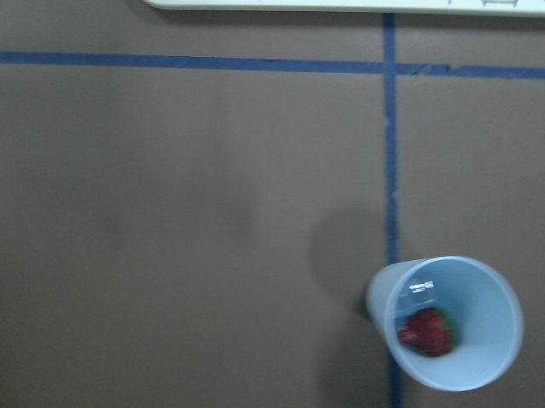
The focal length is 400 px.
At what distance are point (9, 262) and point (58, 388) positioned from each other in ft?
0.347

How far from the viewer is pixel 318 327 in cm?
30.8

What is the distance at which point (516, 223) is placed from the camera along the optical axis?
0.314 m

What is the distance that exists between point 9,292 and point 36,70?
17.9 centimetres

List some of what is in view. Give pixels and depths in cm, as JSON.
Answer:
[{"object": "glassy glint", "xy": [421, 287], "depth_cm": 30.0}]

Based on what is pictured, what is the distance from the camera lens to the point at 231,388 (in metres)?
0.305

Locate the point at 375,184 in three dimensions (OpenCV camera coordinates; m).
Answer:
(0.081, -0.017, 0.315)

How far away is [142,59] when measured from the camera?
0.320 metres

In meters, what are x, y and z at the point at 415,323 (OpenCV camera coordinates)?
(0.105, 0.087, 0.293)

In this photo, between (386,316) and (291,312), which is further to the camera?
(291,312)

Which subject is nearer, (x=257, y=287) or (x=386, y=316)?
(x=386, y=316)

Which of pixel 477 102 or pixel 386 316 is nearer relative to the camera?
pixel 386 316

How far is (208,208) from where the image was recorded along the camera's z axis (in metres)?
0.313

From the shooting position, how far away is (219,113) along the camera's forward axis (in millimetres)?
318

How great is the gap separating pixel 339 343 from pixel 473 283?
0.110 m

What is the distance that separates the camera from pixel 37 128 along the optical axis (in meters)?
0.316

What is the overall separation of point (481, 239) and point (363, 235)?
3.70 inches

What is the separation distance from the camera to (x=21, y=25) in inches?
12.62
